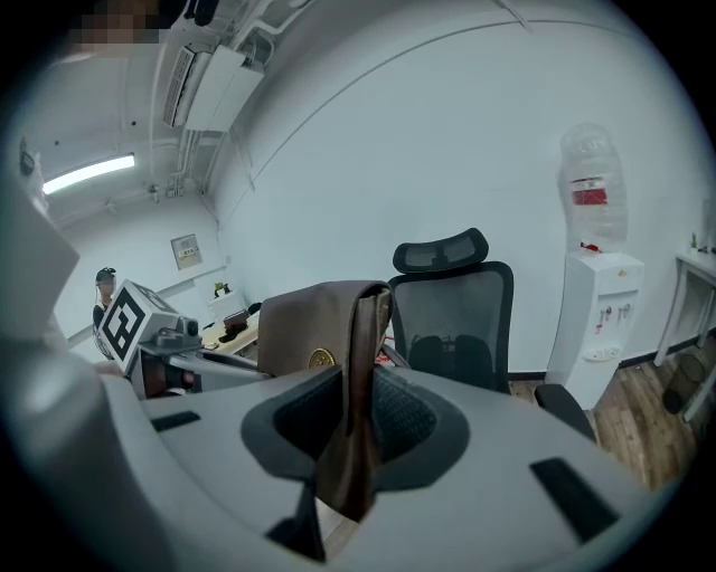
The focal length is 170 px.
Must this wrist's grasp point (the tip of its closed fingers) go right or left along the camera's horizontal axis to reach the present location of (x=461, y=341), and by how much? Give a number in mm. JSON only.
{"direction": "right", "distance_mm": 389}

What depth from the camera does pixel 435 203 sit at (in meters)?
0.785

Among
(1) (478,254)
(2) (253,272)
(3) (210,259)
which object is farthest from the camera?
(3) (210,259)

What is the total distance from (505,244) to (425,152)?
0.612m

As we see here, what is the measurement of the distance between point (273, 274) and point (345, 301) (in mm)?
1995

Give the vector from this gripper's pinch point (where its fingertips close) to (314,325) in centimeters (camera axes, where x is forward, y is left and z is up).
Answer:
(1.8, 2.6, 2.2)

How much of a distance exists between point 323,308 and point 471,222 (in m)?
0.905

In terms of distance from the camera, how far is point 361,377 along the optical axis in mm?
96

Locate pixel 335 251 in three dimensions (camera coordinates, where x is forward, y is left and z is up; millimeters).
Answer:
(1244, 178, 246)

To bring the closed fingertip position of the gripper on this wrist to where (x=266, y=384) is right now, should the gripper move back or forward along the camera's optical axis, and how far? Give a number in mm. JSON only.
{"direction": "back", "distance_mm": 35}

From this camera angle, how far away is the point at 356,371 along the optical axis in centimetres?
9.8

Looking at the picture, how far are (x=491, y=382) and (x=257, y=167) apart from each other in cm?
241.6

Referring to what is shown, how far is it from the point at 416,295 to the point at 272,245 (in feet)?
5.232

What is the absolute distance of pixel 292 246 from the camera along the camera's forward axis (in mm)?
1494

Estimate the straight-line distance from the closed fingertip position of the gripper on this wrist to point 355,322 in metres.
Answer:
0.031

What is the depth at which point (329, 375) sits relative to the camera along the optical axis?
0.091 meters

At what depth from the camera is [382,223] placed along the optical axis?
980mm

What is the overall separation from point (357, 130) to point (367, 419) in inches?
50.32

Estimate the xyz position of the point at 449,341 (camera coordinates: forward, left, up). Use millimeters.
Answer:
(580, -343, -216)

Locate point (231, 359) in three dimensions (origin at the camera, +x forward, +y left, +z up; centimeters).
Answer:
(16.0, 14.9, -8.7)

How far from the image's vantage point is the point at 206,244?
2.422 metres

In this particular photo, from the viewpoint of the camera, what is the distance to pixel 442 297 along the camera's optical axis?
64.9 cm

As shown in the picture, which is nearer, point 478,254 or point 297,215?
point 478,254

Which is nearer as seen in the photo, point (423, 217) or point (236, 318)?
point (423, 217)

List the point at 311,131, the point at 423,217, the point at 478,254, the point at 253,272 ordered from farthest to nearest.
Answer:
the point at 253,272
the point at 311,131
the point at 423,217
the point at 478,254

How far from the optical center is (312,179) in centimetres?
112.5

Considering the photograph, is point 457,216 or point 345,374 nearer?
point 345,374
